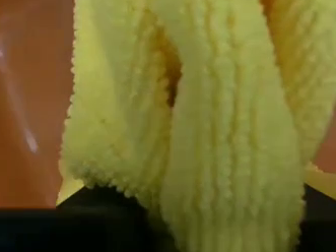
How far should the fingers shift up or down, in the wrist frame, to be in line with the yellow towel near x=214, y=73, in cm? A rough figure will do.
Up: 4 cm

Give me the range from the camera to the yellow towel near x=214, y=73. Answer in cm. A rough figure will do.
~6 cm

